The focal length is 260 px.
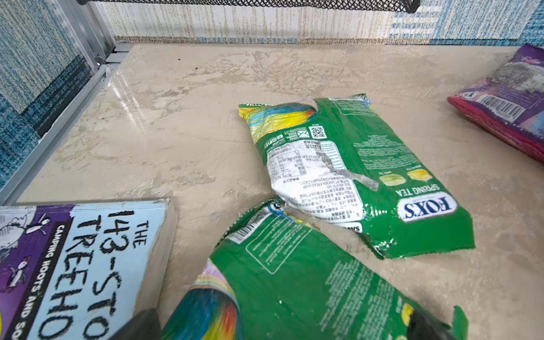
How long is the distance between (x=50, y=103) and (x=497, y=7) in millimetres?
621

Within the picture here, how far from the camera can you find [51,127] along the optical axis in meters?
0.347

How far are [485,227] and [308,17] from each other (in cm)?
33.1

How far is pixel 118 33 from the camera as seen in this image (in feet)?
1.339

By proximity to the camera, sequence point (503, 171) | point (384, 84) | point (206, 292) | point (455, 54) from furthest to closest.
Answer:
point (455, 54), point (384, 84), point (503, 171), point (206, 292)

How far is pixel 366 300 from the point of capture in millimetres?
131

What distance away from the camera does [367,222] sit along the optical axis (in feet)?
0.533

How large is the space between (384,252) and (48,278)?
0.675 ft

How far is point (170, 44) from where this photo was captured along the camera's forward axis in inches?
14.99

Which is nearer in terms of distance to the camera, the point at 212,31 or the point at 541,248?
the point at 541,248

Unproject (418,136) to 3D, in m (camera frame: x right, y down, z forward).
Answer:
(0.144, -0.030, 0.248)

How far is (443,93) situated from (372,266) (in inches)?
8.88

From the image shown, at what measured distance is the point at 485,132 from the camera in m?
0.248

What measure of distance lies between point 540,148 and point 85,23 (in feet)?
1.820

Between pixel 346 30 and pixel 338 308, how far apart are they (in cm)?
37.6

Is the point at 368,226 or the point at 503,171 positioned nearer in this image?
the point at 368,226

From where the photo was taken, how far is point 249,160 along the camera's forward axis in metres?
0.236

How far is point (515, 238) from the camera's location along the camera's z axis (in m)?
0.181

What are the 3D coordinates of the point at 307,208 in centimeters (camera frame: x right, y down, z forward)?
(2.3, 2.4, 16.7)

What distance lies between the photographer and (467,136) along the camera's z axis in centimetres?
24.6

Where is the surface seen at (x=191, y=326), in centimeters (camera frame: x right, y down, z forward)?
(-3.8, 6.9, 12.1)

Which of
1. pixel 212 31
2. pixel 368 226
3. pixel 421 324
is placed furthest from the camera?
pixel 212 31

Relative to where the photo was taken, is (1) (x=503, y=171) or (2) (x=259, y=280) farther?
(1) (x=503, y=171)
